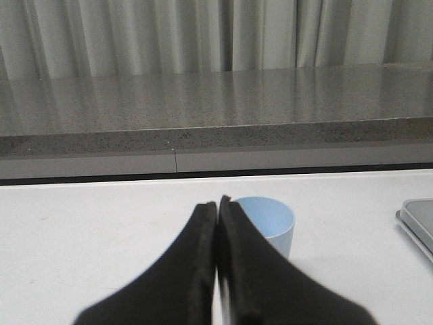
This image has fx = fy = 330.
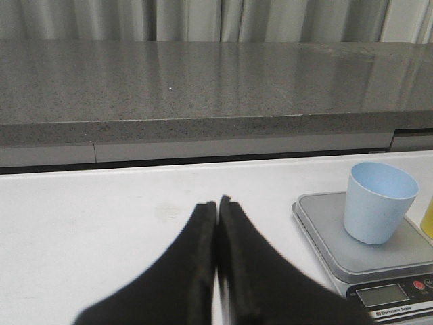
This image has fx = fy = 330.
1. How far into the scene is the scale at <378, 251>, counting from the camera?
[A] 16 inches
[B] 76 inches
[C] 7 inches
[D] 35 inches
[A]
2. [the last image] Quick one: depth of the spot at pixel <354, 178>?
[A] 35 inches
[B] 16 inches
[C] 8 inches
[B]
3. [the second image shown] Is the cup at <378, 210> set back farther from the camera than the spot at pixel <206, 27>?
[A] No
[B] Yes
[A]
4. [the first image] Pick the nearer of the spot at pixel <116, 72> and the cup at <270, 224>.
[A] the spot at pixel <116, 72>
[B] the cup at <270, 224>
[B]
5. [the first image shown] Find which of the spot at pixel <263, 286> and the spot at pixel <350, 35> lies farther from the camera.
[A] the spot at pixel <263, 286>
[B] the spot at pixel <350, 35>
[B]
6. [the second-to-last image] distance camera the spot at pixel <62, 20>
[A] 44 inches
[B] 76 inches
[A]
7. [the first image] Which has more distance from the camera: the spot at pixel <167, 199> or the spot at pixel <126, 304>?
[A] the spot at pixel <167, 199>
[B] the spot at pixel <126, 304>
[A]
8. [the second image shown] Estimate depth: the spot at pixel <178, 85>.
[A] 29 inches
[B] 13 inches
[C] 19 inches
[A]
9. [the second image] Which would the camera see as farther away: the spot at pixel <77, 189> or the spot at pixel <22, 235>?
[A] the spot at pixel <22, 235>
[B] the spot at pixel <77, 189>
[B]
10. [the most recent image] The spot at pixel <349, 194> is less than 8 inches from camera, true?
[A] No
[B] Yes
[A]
